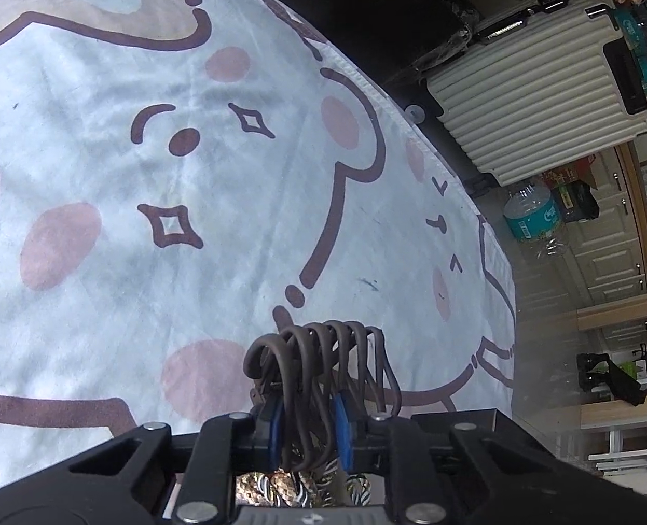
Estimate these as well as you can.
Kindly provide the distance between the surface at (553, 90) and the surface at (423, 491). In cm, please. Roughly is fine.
86
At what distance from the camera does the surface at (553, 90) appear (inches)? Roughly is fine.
26
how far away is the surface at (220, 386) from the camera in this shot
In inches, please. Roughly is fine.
7
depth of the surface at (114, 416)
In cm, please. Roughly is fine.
14
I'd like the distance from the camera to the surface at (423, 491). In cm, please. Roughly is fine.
6
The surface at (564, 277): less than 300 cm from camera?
Yes.
